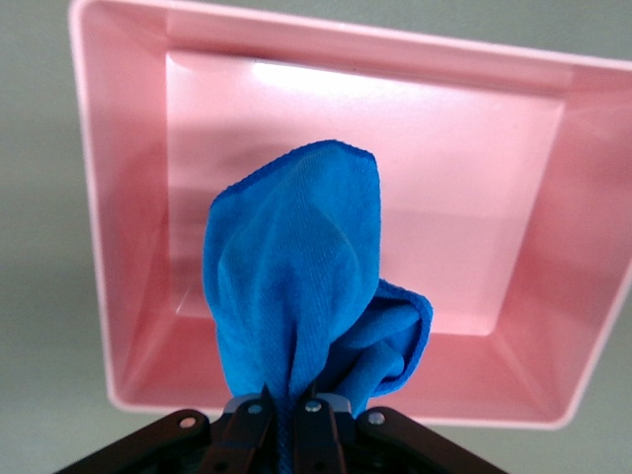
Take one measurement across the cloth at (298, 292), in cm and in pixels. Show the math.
Physical size ≈ 7.1 cm
Edges: (217, 324), (378, 262)
Size in the image = √((378 − 217)² + (324 − 262)²) = 173 px
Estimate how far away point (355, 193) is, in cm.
15.9
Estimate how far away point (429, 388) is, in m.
0.293
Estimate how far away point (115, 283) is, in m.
0.233
